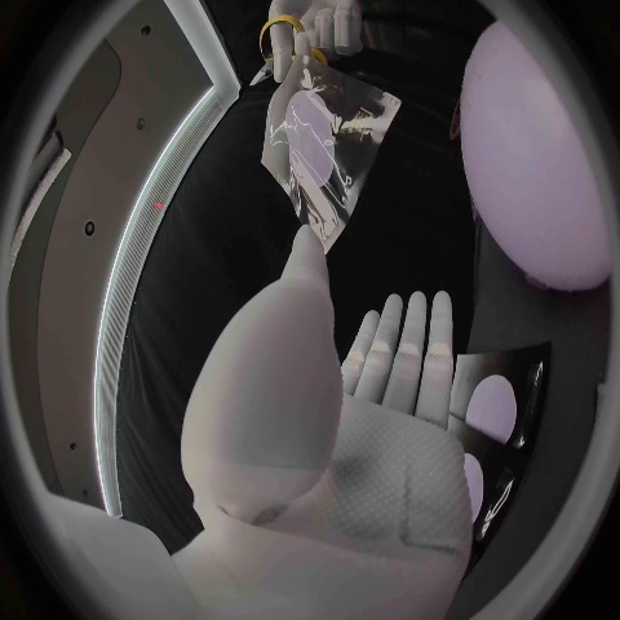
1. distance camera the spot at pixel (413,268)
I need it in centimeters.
Around 56.4 cm.
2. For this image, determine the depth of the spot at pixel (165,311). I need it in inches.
The spot at pixel (165,311) sits about 31.8 in away.
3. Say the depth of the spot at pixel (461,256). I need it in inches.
The camera is 20.5 in from the spot at pixel (461,256).
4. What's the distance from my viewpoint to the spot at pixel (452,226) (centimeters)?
I'd estimate 53.9 cm.
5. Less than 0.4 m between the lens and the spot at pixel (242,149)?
Nope
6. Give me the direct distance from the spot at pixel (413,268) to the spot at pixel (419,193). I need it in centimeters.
That's roughly 27.8 cm.
